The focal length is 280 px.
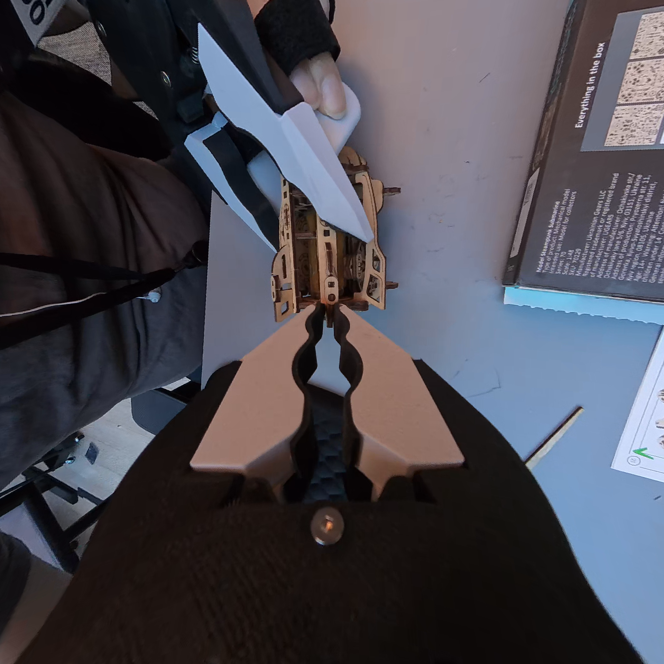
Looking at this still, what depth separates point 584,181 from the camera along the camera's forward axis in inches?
5.30

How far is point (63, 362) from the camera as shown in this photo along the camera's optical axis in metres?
0.253

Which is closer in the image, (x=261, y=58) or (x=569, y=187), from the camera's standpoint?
(x=261, y=58)

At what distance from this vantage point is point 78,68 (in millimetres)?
426

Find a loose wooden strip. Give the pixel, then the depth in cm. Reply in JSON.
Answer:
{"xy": [555, 438], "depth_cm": 18.9}

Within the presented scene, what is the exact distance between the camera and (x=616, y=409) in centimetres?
17.7

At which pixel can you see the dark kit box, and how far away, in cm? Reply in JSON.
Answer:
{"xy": [592, 162], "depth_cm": 13.3}

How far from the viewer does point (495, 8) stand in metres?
0.165

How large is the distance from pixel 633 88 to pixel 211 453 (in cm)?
22.1

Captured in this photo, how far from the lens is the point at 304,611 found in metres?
0.041

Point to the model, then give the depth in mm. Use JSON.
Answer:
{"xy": [323, 266], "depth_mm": 149}

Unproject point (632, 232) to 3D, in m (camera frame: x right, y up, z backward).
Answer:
(0.142, 0.047, -0.131)

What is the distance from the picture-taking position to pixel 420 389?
0.277 ft

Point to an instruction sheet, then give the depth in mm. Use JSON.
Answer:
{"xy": [643, 431], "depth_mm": 174}

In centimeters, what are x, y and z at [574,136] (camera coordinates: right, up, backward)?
(11.6, 9.4, -13.4)

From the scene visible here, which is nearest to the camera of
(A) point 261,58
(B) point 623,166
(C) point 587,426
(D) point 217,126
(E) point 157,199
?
(A) point 261,58

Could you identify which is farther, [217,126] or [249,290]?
[249,290]

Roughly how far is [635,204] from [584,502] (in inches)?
7.49

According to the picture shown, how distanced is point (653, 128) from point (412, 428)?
0.576 ft

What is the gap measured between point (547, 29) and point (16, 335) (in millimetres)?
403

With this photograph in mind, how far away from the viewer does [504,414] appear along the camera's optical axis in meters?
0.201
